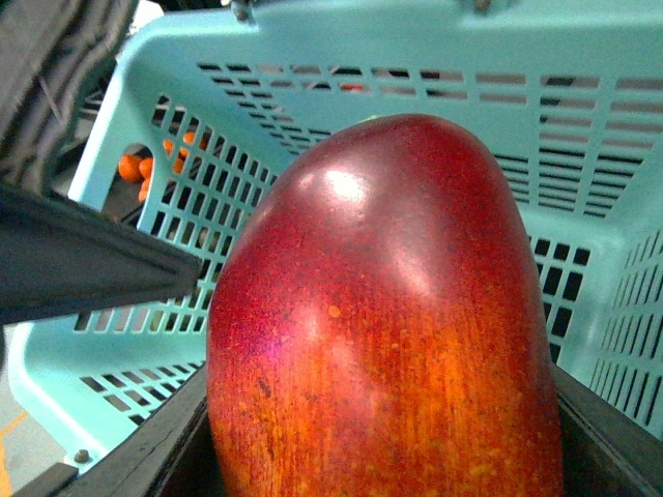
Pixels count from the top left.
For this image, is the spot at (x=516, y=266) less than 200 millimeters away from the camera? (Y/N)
Y
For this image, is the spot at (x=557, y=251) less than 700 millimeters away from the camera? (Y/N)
Y
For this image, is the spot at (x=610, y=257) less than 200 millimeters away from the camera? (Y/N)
N
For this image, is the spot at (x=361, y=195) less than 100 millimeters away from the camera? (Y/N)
Y
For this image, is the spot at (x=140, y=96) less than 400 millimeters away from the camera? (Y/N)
Y
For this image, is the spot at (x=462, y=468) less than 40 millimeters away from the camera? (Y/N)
N
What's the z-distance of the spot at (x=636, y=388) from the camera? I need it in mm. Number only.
218
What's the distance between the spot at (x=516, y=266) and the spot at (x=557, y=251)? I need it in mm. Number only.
302
